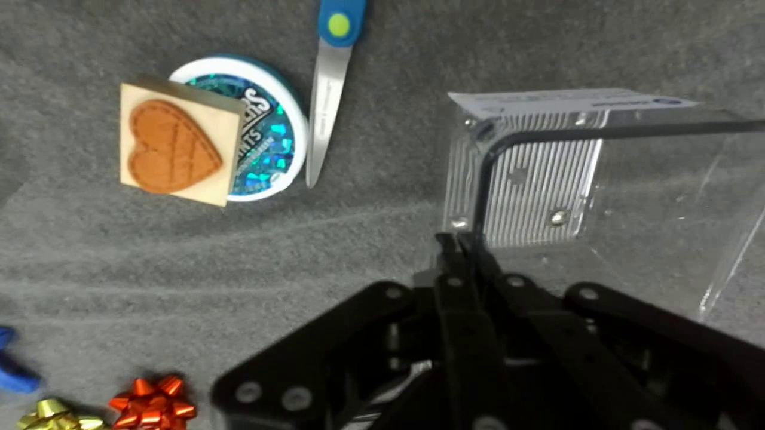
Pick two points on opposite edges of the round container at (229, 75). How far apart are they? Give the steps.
Real size ~ 7.6 cm
Edges: (217, 55), (281, 189)
Size in pixels = sqrt((281 - 217)**2 + (189 - 55)**2) = 148 px
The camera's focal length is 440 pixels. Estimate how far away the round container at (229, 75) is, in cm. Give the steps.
Distance from the camera = focal length * real size / size in pixels = 440 * 7.6 / 148 = 22.6 cm
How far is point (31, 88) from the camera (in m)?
0.228
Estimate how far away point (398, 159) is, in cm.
25.6
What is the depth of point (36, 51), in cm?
21.8
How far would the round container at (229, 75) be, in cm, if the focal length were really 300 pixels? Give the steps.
Distance from the camera = focal length * real size / size in pixels = 300 * 7.6 / 148 = 15.4 cm
